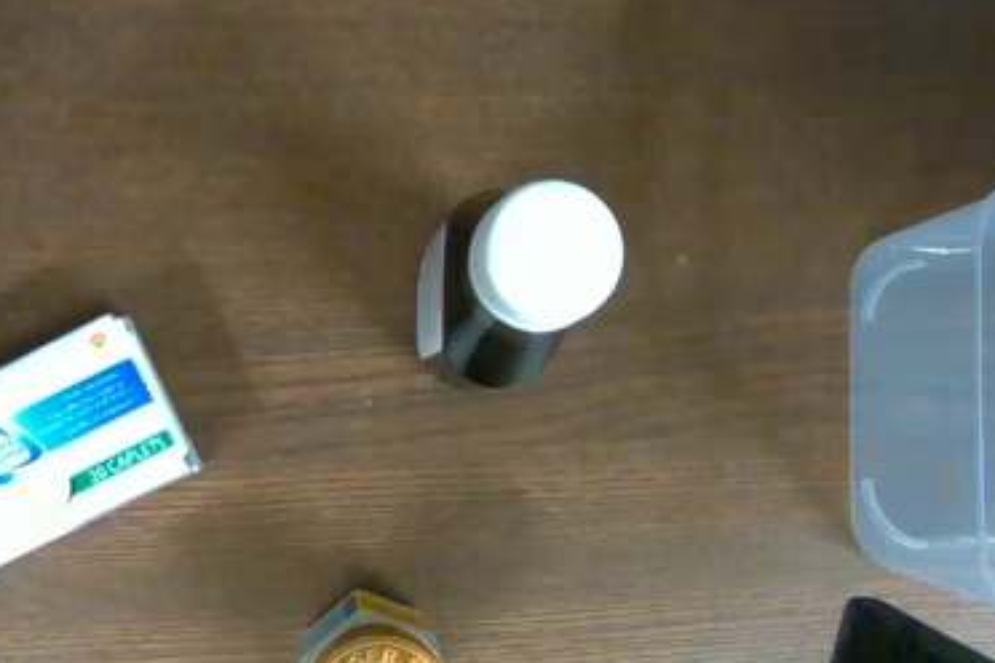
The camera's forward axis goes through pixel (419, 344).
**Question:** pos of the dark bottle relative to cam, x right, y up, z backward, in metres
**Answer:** [0.022, 0.019, -0.179]

